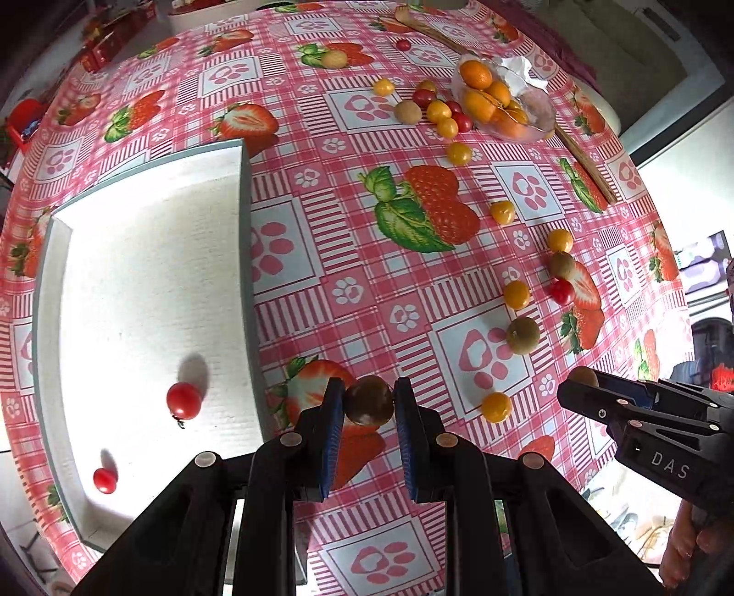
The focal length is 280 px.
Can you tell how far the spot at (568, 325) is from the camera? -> About 21.2 cm.
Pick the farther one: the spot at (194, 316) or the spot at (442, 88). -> Looks like the spot at (442, 88).
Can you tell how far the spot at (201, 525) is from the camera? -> Somewhere near 3.9 cm.
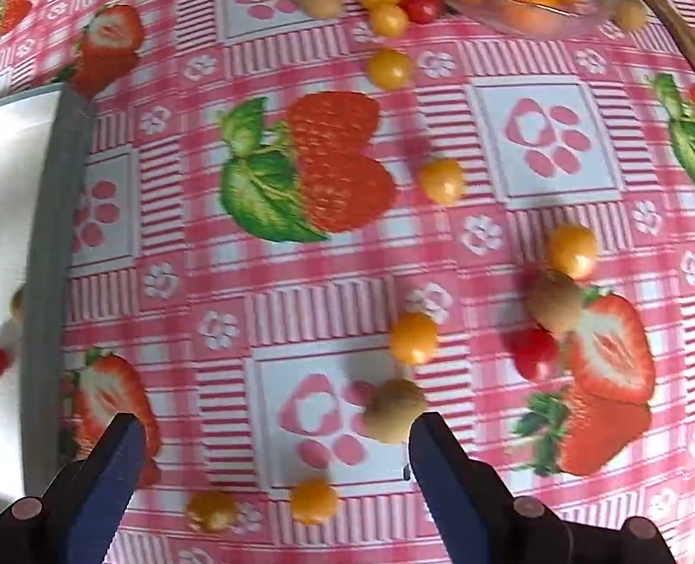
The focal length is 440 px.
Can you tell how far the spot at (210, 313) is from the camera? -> About 20.1 cm.
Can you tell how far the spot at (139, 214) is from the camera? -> Somewhere near 21.2 cm.
